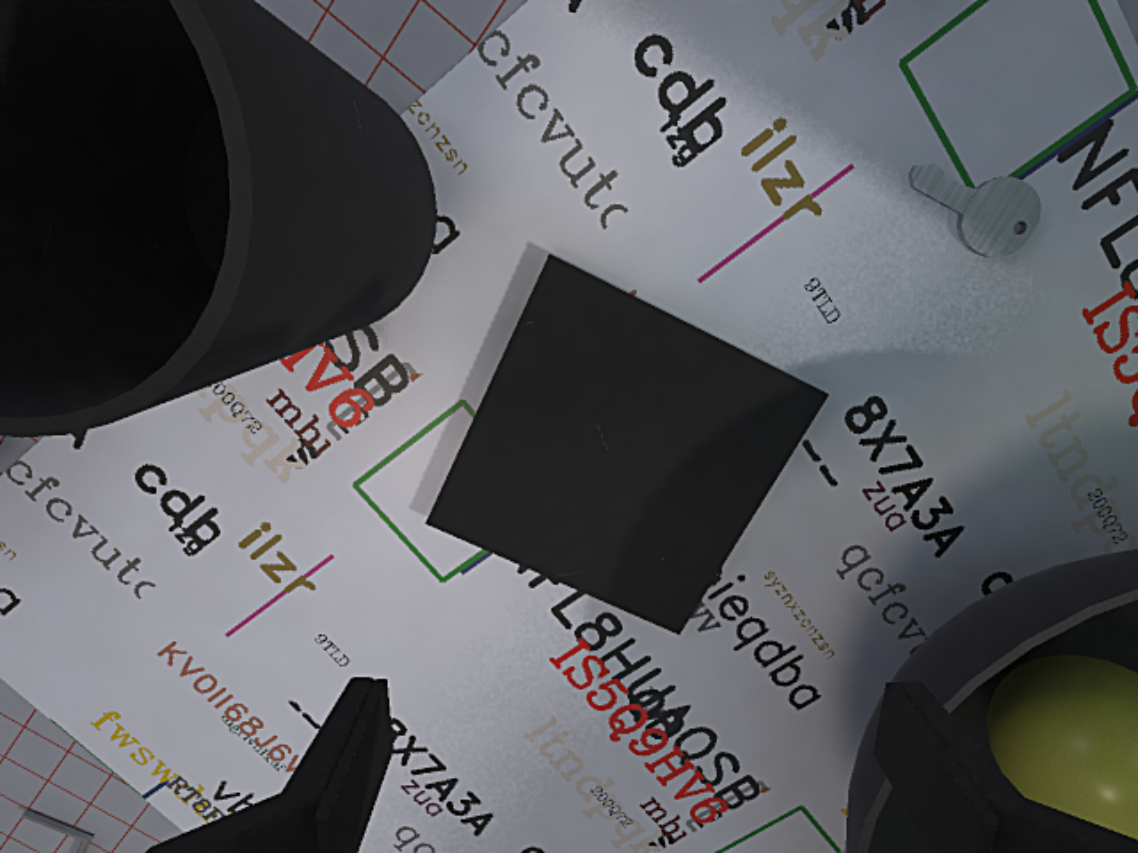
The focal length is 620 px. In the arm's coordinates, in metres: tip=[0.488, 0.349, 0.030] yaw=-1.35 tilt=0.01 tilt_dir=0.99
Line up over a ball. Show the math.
Ball: pixel (1071, 738)
Where the gripper would land: (608, 509)
Offset right in the picture ≈ 0.138 m
Offset up in the picture ≈ -0.057 m
Picture right, in the arm's axes = (cos(yaw), sin(yaw)) = (cos(-1.35), sin(-1.35)) = (0.219, -0.976)
Picture up, in the arm's axes = (-sin(yaw), cos(yaw)) = (0.976, 0.219)
Move = offset right · picture right + offset up · picture up = 0.138 · (0.219, -0.976) + (-0.057) · (0.976, 0.219) = (-0.025, -0.147) m
New position = tip + move = (0.488, 0.349) + (-0.025, -0.147) = (0.463, 0.202) m
Distance to move = √((-0.025)² + (-0.147)²) = 0.149 m
Lined up to begin with (within 0.02 m)? 0.149 ≥ 0.02, so no
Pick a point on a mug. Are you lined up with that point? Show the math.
Mug: pixel (159, 205)
Where the gripper would land: (608, 509)
Offset right in the picture ≈ -0.130 m
Offset up in the picture ≈ 0.097 m
Picture right, in the arm's axes = (cos(yaw), sin(yaw)) = (cos(-1.35), sin(-1.35)) = (0.219, -0.976)
Picture up, in the arm's axes = (-sin(yaw), cos(yaw)) = (0.976, 0.219)
Move = offset right · picture right + offset up · picture up = -0.130 · (0.219, -0.976) + 0.097 · (0.976, 0.219) = (0.066, 0.148) m
New position = tip + move = (0.488, 0.349) + (0.066, 0.148) = (0.554, 0.497) m
Distance to move = √(0.066² + 0.148²) = 0.162 m
Lined up (within 0.02 m)? 0.162 ≥ 0.02, so no
